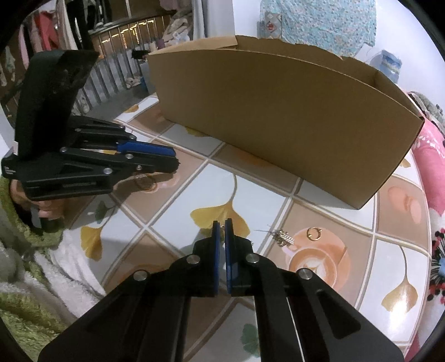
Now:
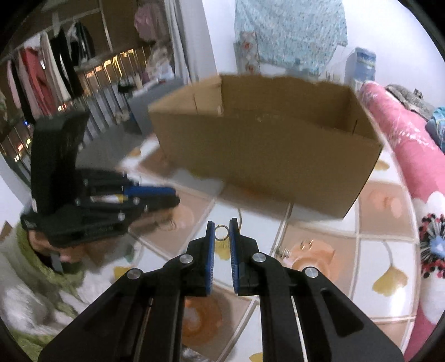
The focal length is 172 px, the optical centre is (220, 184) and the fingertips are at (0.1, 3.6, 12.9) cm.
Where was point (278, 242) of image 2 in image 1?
[279, 224]
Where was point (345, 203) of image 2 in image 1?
[364, 193]
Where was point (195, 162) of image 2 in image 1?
[194, 120]
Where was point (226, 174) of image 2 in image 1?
[227, 136]
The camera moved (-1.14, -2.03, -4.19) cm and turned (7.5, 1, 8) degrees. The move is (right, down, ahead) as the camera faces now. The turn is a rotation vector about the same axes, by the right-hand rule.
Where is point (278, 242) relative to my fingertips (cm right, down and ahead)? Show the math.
In image 1: (279, 224)
Lens distortion: small
Corrected for the turn = (279, 224) rotated by (-7.5, -1, -8) degrees = (285, 239)
Parallax in x = 285 - 278 = 7 px, too small to triangulate
Estimated depth ≈ 17.5 cm
Right of the camera ≈ 6.5 cm
Down from the camera ≈ 6.5 cm
From the fingertips = (right, down, depth) - fingertips = (6.5, 6.5, 17.5) - (0.1, 3.6, 12.9) = (6.4, 2.9, 4.6) cm
Between the fingers? no
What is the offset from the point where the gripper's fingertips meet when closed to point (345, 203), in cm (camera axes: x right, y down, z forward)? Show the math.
In image 1: (364, 193)
Lens distortion: too large to triangulate
Estimated depth ≈ 15.3 cm
Right of the camera ≈ 13.9 cm
Down from the camera ≈ 2.1 cm
From the fingertips = (right, down, depth) - fingertips = (13.9, 2.1, 15.3) - (0.1, 3.6, 12.9) = (13.8, -1.5, 2.4) cm
Between the fingers? no
